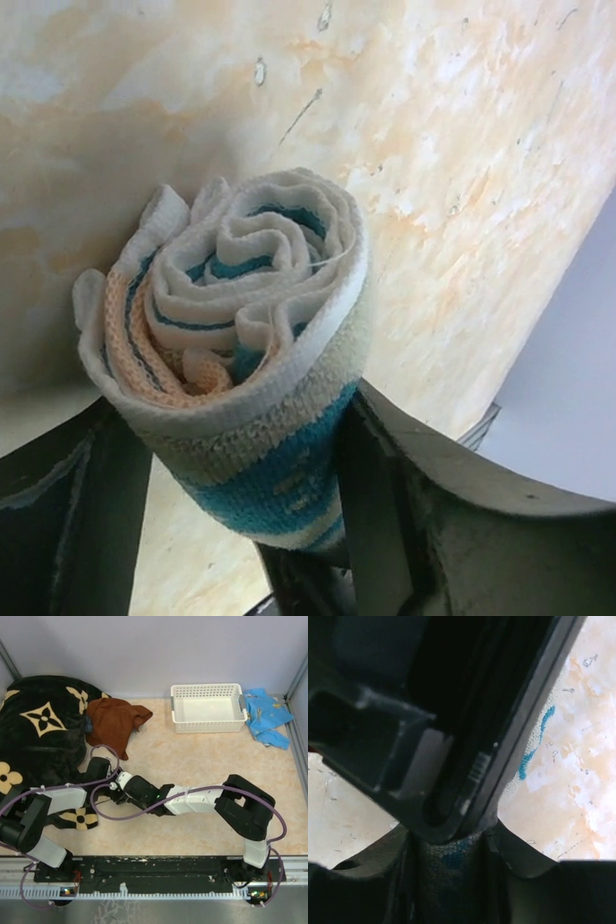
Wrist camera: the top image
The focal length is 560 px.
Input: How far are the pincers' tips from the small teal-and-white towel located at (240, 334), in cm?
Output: 5.0
